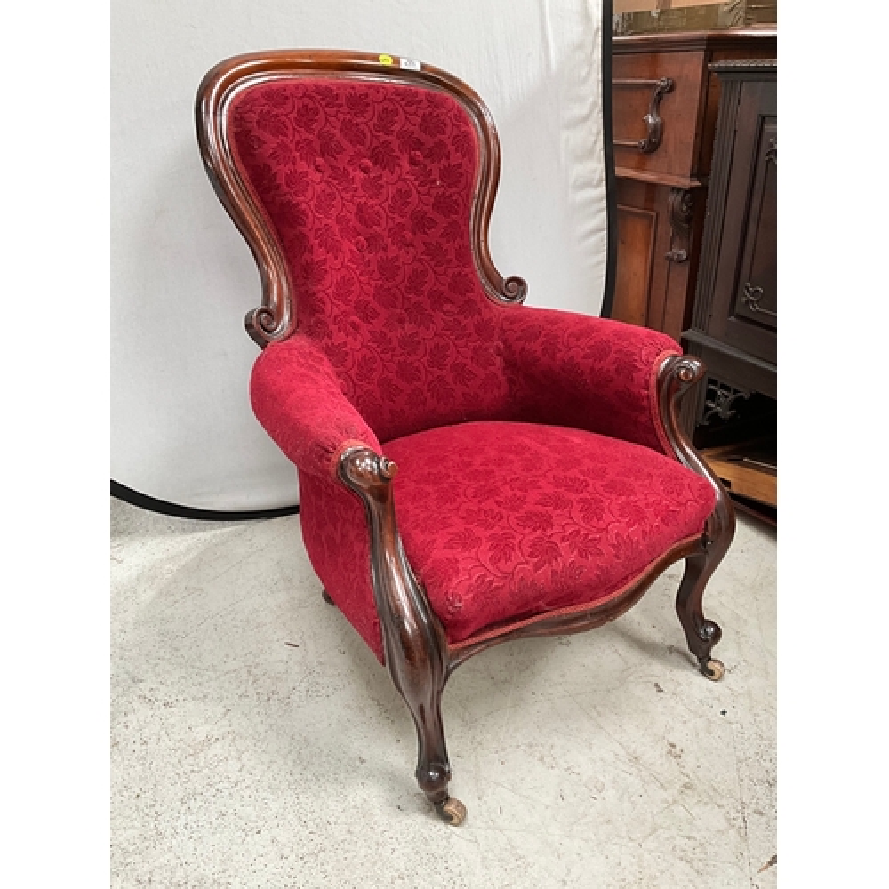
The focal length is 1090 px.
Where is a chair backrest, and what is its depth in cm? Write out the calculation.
Position in the image: (368, 224)
Edge pixels: (280, 54), (464, 416)
Apparent size = sqrt((464 - 280)^2 + (416 - 54)^2) = 406 px
True size ≈ 68.3 cm
Distance from the camera = focal length * true size / apparent size = 1090 * 68.3 / 406 = 183.4 cm
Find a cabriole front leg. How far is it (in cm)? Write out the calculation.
Position in the image: (404, 626)
Edge pixels: (365, 448), (454, 822)
Apparent size = sqrt((454 - 365)^2 + (822 - 448)^2) = 384 px
True size ≈ 52.4 cm
Distance from the camera = focal length * true size / apparent size = 1090 * 52.4 / 384 = 148.7 cm
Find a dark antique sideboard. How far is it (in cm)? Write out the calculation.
Position in the image: (740, 287)
Edge pixels: (736, 493), (744, 63)
Apparent size = sqrt((744 - 736)^2 + (493 - 63)^2) = 430 px
True size ≈ 83.9 cm
Distance from the camera = focal length * true size / apparent size = 1090 * 83.9 / 430 = 212.7 cm
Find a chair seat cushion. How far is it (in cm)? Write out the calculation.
Position in the image: (534, 518)
Edge pixels: (399, 525), (712, 507)
Apparent size = sqrt((712 - 399)^2 + (525 - 507)^2) = 314 px
True size ≈ 45.7 cm
Distance from the camera = focal length * true size / apparent size = 1090 * 45.7 / 314 = 158.6 cm
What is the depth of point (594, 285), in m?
2.502
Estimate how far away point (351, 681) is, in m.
1.866
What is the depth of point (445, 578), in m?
1.483
